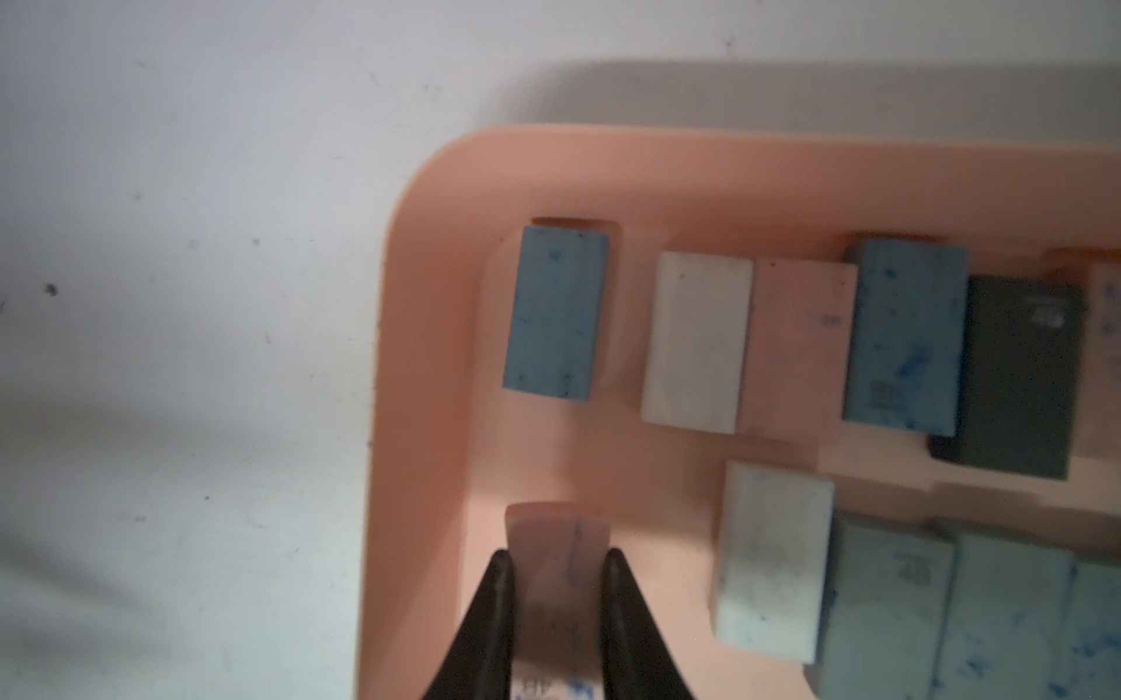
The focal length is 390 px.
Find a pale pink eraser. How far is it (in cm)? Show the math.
Location: (803, 293)
Endpoints: (746, 344), (847, 355)
Apparent size = √((847 − 746)² + (355 − 344)²) = 102 px
True size ≈ 2.5 cm
Distance = focal length × true size / apparent size = 390 × 2.5 / 102 = 9.6 cm
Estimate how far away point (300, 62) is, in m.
0.132
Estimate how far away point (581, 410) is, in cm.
11.9
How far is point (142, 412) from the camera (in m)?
0.143
